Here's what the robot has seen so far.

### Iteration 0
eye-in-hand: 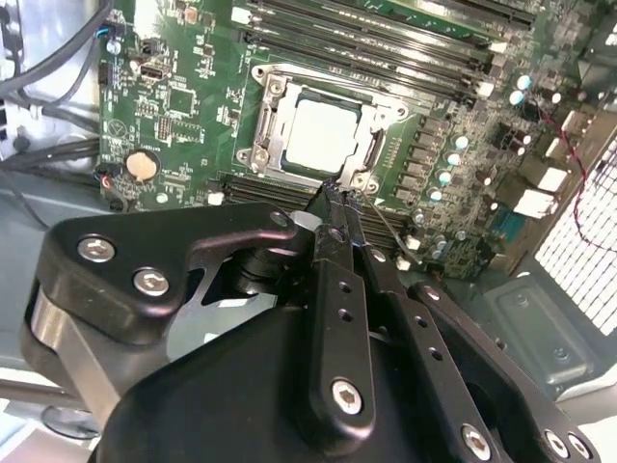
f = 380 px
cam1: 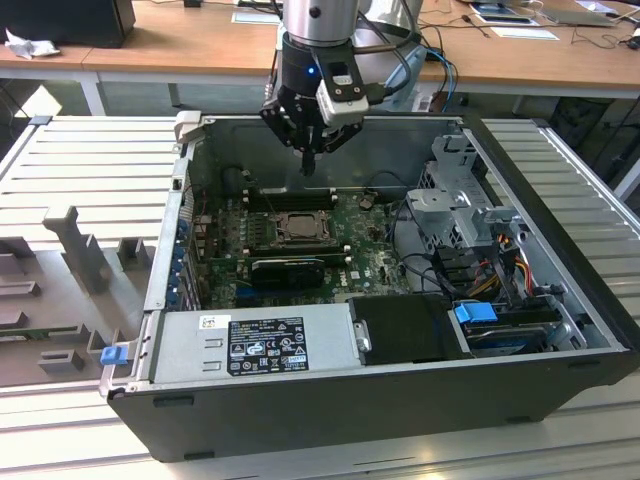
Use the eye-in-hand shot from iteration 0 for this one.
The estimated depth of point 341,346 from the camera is 72 mm.

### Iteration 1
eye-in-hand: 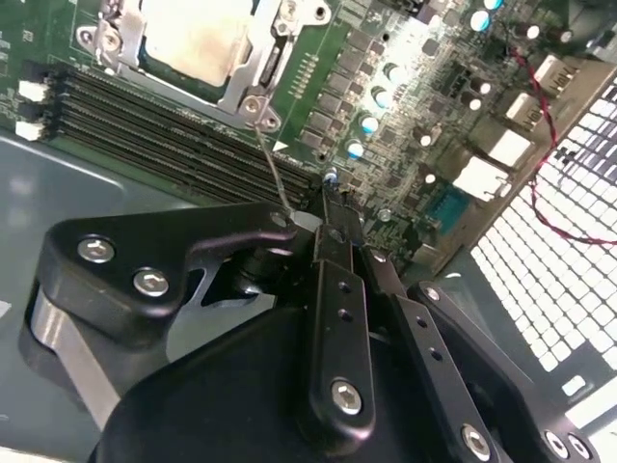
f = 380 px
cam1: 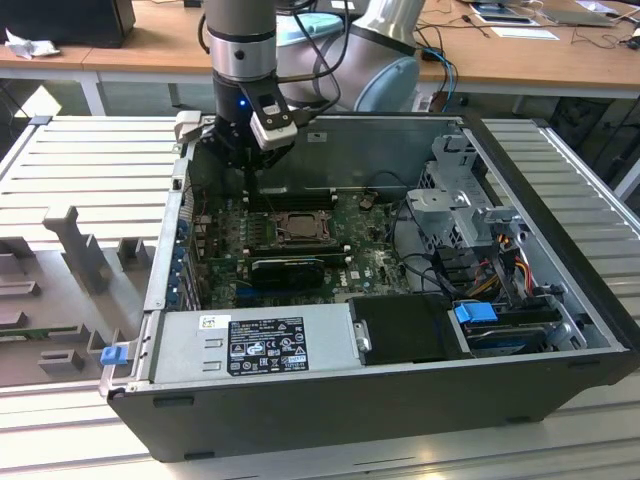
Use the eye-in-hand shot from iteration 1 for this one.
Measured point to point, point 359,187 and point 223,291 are 132 mm apart.

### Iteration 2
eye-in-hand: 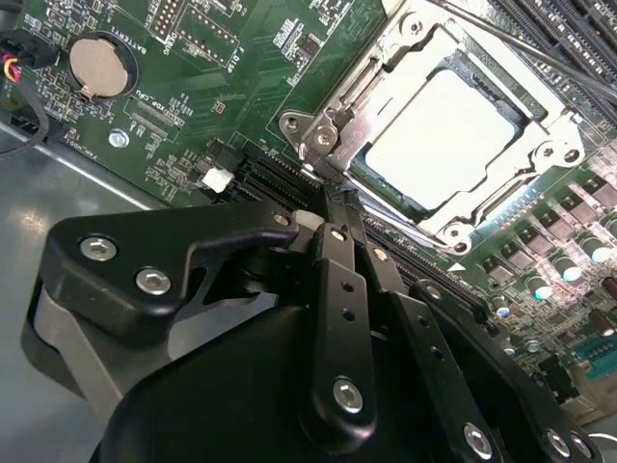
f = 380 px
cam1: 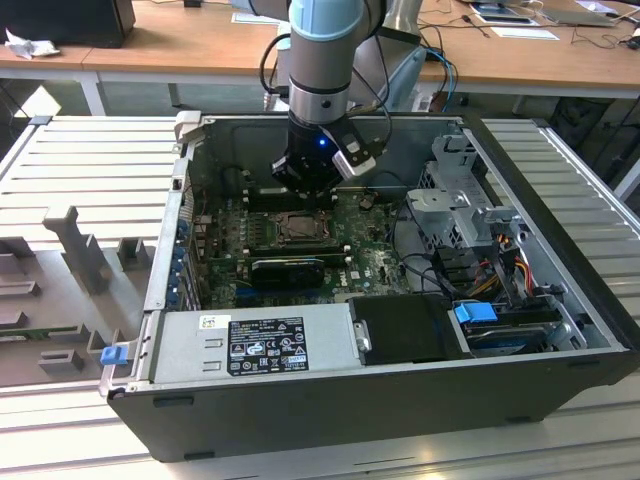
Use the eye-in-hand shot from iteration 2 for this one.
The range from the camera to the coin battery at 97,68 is 132 mm.
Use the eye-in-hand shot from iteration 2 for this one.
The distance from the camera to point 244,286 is 107 mm.
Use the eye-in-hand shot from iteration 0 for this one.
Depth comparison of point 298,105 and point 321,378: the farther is point 298,105.
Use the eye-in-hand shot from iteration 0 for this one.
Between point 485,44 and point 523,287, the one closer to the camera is point 485,44.
